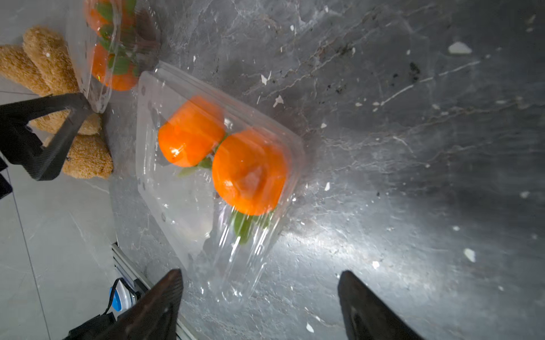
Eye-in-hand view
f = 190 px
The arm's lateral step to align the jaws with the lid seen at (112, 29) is one hundred seventy-nine millimetres left.
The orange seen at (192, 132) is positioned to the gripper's left.
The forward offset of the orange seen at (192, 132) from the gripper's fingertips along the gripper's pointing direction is ninety-four millimetres.
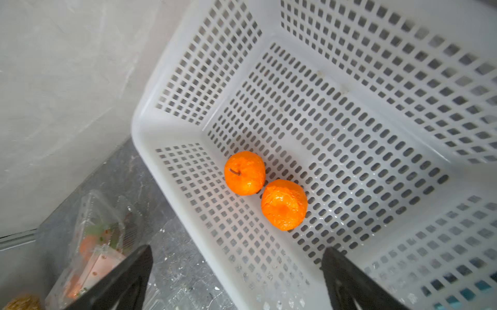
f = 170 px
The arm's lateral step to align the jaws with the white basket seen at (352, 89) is one hundred thirty-eight millimetres right.
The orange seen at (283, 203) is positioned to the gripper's right.
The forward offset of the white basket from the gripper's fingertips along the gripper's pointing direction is one hundred sixty-three millimetres.
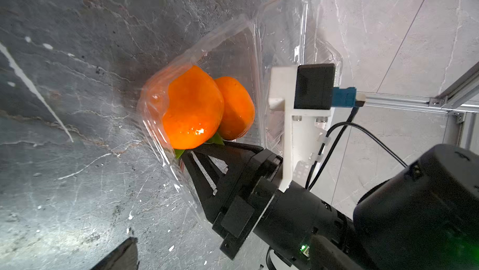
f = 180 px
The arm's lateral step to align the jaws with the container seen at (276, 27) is ninety-four millimetres right.
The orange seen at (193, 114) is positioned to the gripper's left.
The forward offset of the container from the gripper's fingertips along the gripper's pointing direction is three hundred twenty-three millimetres.
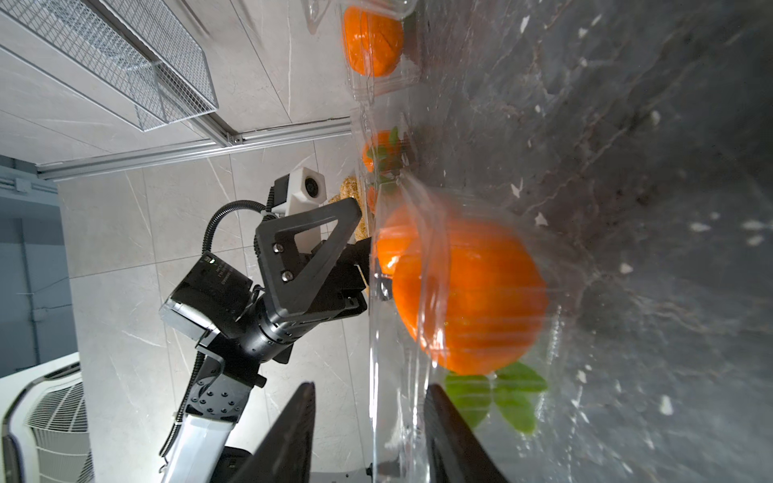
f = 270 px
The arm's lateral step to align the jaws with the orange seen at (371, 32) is three millimetres left.
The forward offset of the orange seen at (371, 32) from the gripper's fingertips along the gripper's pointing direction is two hundred thirty-eight millimetres.
